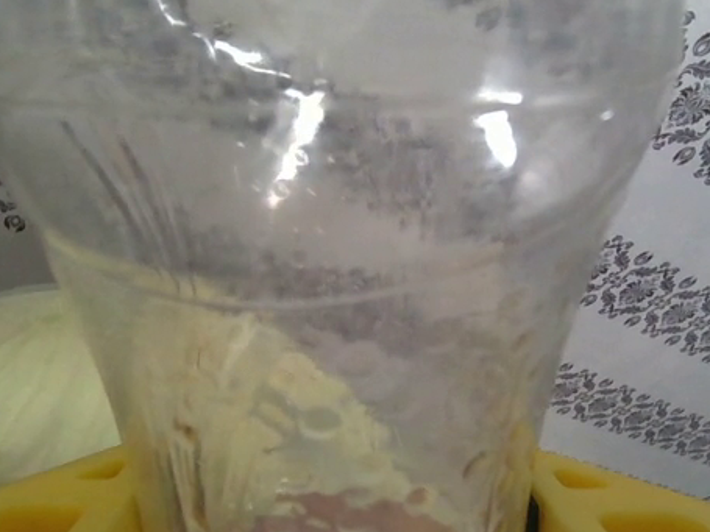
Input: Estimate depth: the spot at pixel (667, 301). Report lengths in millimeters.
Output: 528 mm
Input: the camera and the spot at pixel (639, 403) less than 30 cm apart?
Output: no
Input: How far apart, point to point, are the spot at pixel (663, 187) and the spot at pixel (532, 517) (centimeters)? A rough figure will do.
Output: 41 cm
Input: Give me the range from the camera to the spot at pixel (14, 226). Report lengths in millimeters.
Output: 399 mm
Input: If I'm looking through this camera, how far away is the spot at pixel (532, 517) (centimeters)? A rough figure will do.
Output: 8 cm
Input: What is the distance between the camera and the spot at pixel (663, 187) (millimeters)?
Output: 434 mm
